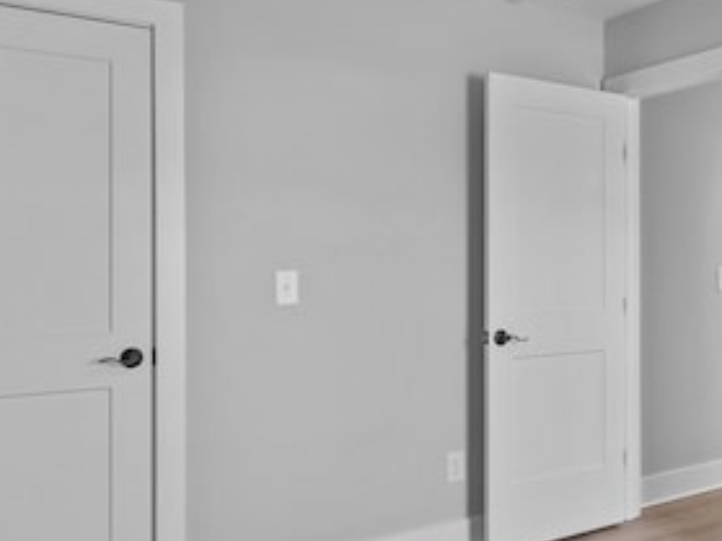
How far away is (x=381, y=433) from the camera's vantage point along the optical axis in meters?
3.37

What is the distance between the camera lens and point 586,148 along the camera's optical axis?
145 inches

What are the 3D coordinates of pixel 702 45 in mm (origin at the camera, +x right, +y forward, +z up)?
(1441, 3335, 957)

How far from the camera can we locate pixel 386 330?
3401 millimetres

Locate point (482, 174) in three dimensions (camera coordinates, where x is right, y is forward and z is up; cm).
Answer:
(54, 360, 41)

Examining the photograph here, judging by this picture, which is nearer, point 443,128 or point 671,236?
point 443,128

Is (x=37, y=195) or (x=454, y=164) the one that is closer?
(x=37, y=195)

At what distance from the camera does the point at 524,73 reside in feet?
12.3

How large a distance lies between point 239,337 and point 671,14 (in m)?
2.28

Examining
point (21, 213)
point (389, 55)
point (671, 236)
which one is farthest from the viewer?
point (671, 236)

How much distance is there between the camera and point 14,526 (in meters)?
2.83

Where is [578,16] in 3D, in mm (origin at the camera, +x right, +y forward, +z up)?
(1038, 3864, 1199)

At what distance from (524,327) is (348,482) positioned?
98 cm

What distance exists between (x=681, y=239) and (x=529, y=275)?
49.3 inches

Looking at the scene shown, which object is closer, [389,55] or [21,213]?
[21,213]

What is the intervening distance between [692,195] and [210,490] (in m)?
2.88

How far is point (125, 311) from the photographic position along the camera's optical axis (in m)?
2.99

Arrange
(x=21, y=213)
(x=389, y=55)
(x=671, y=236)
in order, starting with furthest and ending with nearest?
(x=671, y=236), (x=389, y=55), (x=21, y=213)

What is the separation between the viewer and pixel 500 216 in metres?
3.45

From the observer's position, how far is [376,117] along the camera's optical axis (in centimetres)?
341

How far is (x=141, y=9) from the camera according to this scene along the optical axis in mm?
3055

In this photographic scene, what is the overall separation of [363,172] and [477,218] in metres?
0.56

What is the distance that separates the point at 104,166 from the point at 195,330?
2.00ft
